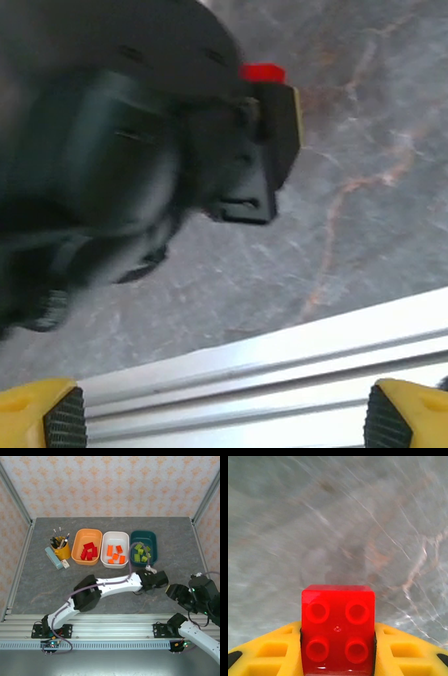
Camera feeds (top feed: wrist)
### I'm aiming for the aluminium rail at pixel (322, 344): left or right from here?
right

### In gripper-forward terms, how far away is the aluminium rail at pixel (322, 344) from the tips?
20.8 centimeters

